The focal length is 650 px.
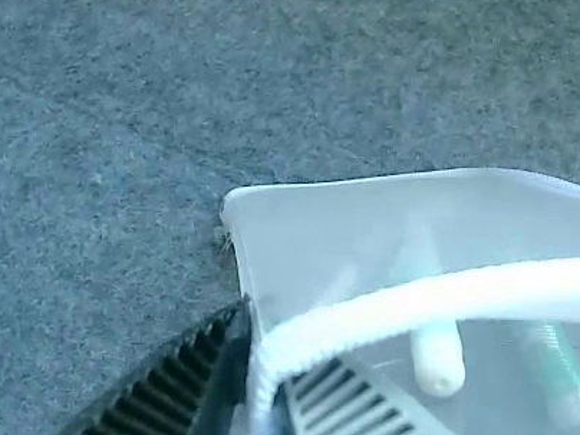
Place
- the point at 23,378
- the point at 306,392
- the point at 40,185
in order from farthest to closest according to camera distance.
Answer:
the point at 40,185
the point at 23,378
the point at 306,392

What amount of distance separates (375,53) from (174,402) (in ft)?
0.841

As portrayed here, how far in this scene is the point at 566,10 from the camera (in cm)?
33.2

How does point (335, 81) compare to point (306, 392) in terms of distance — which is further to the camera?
point (335, 81)

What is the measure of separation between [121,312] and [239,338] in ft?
0.589

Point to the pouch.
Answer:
(460, 239)

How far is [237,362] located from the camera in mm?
125

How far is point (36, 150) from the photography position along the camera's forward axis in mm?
314

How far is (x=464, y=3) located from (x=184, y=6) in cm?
14.3

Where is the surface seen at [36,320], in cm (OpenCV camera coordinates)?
(-11.5, 4.7, 29.1)

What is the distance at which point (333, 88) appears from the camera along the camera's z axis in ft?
1.055

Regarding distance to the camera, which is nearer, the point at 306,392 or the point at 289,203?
the point at 306,392

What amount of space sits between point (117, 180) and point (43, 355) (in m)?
0.087

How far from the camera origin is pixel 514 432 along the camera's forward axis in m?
0.262

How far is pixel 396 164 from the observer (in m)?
0.310

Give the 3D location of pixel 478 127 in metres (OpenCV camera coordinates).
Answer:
(0.091, -0.043, 0.315)

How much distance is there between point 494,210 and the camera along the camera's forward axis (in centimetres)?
29.1

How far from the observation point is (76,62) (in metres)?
0.327
